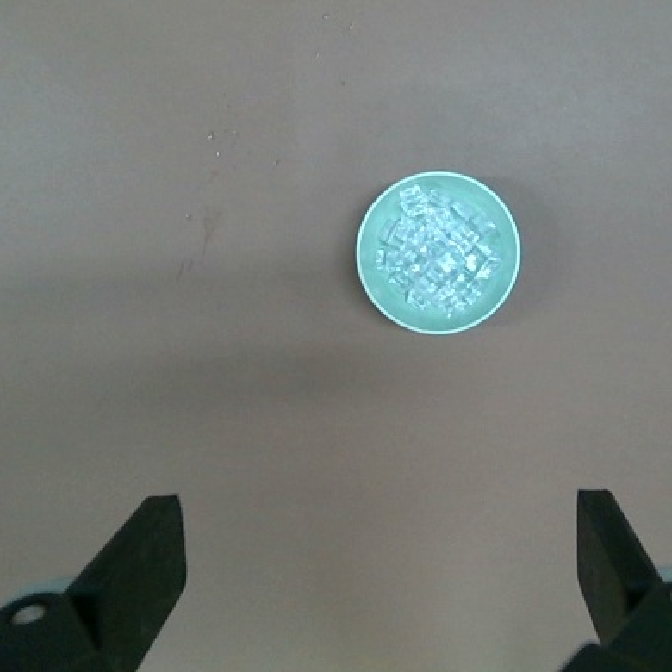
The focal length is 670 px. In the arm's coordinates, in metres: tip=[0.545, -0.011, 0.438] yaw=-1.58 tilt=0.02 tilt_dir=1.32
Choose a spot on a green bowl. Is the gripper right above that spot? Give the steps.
Green bowl: pixel (457, 300)
Going straight down, the gripper lands at: (415, 276)
Offset right in the picture ≈ 0.035 m
Offset up in the picture ≈ -0.021 m
Picture right, in the arm's axes = (cos(yaw), sin(yaw)) = (cos(-1.58), sin(-1.58)) = (-0.009, -1.000)
Picture up, in the arm's axes = (-sin(yaw), cos(yaw)) = (1.000, -0.009)
Move = offset right × picture right + offset up × picture up = 0.035 × (-0.009, -1.000) + (-0.021) × (1.000, -0.009) = (-0.021, -0.035) m
Goal = tip + move = (0.545, -0.011) + (-0.021, -0.035) = (0.524, -0.046) m
Length of the move = √((-0.021)² + (-0.035)²) = 0.041 m
Lined up (within 0.02 m)? 0.041 ≥ 0.02, so no
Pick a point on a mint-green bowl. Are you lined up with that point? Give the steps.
Mint-green bowl: pixel (460, 188)
Going straight down, the gripper lands at: (415, 276)
Offset right in the picture ≈ 0.038 m
Offset up in the picture ≈ 0.075 m
Picture right, in the arm's axes = (cos(yaw), sin(yaw)) = (cos(-1.58), sin(-1.58)) = (-0.009, -1.000)
Picture up, in the arm's axes = (-sin(yaw), cos(yaw)) = (1.000, -0.009)
Move = offset right × picture right + offset up × picture up = 0.038 × (-0.009, -1.000) + 0.075 × (1.000, -0.009) = (0.075, -0.039) m
Goal = tip + move = (0.545, -0.011) + (0.075, -0.039) = (0.620, -0.050) m
Length of the move = √(0.075² + (-0.039)²) = 0.085 m
Lined up (within 0.02 m)? 0.085 ≥ 0.02, so no
